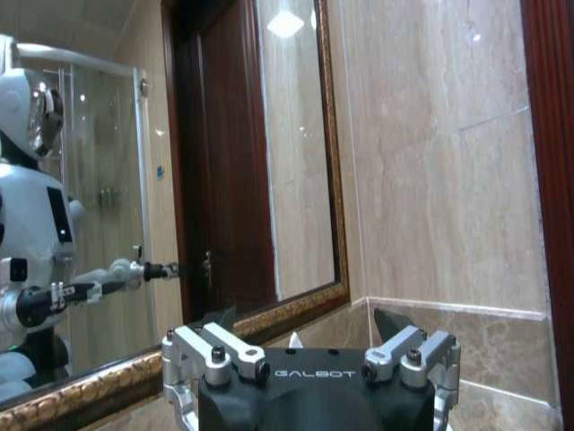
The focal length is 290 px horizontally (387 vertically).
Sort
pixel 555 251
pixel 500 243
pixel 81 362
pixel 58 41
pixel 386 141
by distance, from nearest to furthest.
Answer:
1. pixel 555 251
2. pixel 500 243
3. pixel 386 141
4. pixel 81 362
5. pixel 58 41

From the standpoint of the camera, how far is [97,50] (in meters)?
2.155

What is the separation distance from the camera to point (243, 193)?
4.117 feet

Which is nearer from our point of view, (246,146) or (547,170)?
(547,170)

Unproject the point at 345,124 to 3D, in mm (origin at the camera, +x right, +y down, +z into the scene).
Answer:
(156, -196, 820)

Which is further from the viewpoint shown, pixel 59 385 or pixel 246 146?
pixel 246 146

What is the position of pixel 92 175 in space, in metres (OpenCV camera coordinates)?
(-1.210, -0.192, 1.785)

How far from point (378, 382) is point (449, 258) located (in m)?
0.610

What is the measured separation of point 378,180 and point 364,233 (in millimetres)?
111

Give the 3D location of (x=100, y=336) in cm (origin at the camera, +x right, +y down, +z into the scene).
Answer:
(-112.9, 53.2, 173.4)

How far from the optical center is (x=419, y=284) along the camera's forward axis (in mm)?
686

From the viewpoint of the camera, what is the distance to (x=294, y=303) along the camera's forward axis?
57.3cm

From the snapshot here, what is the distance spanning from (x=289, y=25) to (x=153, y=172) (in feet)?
3.816

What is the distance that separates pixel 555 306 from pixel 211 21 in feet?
4.930

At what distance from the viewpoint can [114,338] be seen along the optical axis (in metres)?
1.788

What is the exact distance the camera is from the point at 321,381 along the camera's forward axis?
11.7 centimetres

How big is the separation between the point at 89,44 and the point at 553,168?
103.65 inches

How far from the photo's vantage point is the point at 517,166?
0.553 meters

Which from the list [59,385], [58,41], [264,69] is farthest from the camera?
[58,41]

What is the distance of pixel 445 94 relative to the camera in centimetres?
64.4

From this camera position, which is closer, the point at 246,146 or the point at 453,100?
the point at 453,100

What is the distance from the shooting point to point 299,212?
37.52 inches

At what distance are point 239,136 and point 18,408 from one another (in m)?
1.058
